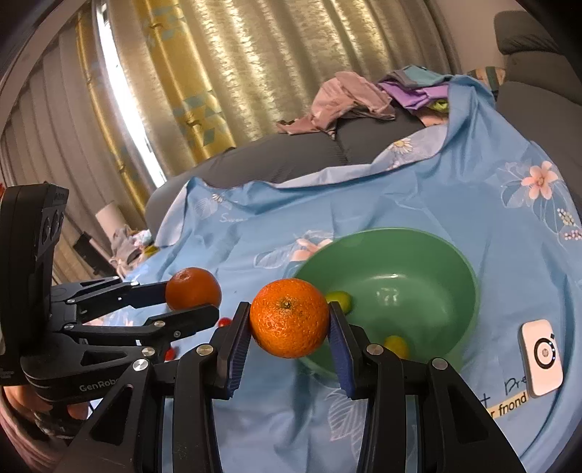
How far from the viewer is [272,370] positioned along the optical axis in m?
0.229

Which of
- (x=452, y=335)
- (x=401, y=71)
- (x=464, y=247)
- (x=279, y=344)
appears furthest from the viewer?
(x=401, y=71)

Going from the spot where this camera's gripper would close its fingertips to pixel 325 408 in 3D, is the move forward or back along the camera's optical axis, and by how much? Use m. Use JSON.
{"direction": "forward", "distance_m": 0.056}

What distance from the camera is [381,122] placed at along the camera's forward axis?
0.540 meters

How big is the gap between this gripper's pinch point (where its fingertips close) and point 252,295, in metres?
0.263

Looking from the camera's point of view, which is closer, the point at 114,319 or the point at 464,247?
the point at 464,247

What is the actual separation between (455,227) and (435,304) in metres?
0.196

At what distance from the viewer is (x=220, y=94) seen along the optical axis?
874 mm

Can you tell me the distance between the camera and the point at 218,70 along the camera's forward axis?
77.9 cm

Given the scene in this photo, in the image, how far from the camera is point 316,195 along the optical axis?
24.52 inches

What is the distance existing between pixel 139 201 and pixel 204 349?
139.1 centimetres

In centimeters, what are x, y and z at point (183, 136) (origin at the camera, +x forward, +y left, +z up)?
(100.2, 57.2, 60.8)

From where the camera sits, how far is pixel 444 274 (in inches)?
8.53

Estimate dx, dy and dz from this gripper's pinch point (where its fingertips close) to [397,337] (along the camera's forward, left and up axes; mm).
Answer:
(69, -108, -53)

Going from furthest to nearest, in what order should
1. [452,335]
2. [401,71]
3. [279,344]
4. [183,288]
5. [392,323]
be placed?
[401,71] > [392,323] > [452,335] > [183,288] > [279,344]

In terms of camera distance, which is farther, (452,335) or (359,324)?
(359,324)

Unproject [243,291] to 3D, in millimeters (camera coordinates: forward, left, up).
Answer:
(399, 84, -76)

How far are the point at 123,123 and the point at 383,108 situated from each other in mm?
1223

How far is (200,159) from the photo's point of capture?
1.051m

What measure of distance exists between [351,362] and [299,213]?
1.684 feet

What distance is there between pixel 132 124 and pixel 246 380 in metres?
1.289

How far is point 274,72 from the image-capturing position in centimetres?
80.7

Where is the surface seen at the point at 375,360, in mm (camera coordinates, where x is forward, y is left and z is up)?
(71, -31, -41)

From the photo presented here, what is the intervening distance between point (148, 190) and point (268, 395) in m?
1.225

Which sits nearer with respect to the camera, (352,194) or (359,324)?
(359,324)

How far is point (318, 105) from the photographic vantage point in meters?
0.580

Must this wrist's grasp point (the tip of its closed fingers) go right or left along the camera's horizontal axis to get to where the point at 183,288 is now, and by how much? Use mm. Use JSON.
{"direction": "left", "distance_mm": 78}
